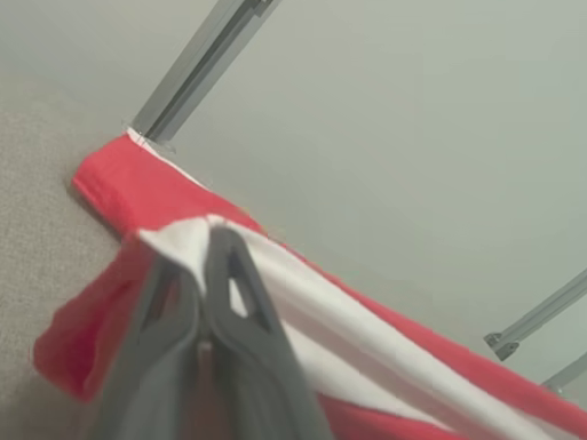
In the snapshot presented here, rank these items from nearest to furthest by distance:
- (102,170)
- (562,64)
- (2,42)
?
1. (102,170)
2. (2,42)
3. (562,64)

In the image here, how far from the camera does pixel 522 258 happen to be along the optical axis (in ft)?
4.04

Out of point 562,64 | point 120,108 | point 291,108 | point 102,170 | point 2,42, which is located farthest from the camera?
point 562,64

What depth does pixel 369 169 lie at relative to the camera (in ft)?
3.20

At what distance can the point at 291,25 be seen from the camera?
30.86 inches

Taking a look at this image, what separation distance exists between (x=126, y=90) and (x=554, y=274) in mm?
1009

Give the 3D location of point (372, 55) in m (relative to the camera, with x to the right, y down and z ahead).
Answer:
(0.117, -0.246, 0.850)

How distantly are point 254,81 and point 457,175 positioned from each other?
1.416 ft

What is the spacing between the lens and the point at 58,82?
2.313ft

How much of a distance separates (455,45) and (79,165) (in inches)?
27.67

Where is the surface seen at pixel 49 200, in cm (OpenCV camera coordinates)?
(-13.5, -1.0, 29.5)

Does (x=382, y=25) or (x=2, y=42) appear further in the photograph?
(x=382, y=25)

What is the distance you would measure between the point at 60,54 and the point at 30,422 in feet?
1.97

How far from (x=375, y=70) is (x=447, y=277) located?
0.52m

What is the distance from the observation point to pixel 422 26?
84.8 centimetres

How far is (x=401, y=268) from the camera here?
1.14m

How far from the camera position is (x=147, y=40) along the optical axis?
713 mm

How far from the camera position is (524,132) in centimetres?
103.1

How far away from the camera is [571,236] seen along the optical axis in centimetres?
123.6

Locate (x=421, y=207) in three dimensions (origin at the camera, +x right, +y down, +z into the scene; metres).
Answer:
(0.232, -0.023, 1.064)

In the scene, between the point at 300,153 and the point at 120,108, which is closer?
the point at 120,108

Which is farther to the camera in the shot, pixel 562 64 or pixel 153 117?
pixel 562 64

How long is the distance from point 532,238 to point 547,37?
43.7 centimetres
